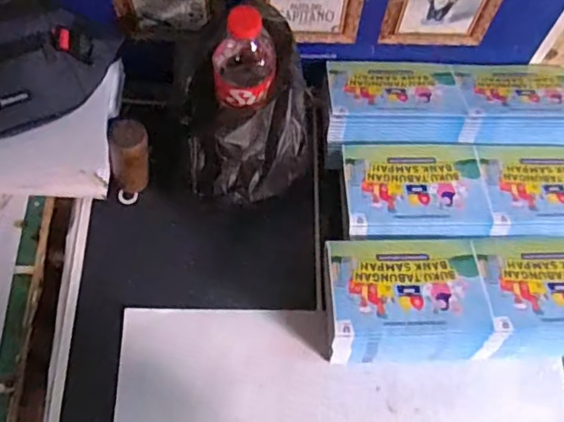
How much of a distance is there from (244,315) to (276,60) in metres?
0.273

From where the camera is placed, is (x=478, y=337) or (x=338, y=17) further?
(x=338, y=17)

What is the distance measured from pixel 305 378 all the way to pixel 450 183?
0.868ft

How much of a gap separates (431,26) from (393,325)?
1.129 ft

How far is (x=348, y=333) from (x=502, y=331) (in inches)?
5.84

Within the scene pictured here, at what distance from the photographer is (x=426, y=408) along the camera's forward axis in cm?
60.2

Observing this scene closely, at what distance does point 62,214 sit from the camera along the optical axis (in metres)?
0.670

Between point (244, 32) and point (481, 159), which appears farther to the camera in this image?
point (481, 159)

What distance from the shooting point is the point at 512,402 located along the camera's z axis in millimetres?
612

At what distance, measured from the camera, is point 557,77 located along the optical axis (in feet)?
2.288

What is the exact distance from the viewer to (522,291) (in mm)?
570

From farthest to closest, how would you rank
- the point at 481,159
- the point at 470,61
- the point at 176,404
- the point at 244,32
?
the point at 470,61 → the point at 481,159 → the point at 176,404 → the point at 244,32

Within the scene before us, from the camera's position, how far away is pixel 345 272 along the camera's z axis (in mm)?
582

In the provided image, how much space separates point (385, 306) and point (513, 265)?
5.83 inches

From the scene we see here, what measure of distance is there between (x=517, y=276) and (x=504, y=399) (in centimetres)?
13.9

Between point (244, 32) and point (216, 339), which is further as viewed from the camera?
point (216, 339)

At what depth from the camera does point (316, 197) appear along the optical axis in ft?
2.320

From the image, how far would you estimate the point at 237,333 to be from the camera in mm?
620

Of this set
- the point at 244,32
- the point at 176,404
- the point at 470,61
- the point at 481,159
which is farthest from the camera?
the point at 470,61

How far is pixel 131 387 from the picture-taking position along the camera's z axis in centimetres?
60.0

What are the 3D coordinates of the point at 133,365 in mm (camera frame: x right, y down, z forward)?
(-157, 164, 606)

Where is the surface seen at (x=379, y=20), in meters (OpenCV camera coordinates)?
(0.110, -0.216, 0.646)

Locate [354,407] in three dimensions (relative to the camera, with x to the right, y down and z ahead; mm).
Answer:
(76, 205, 596)
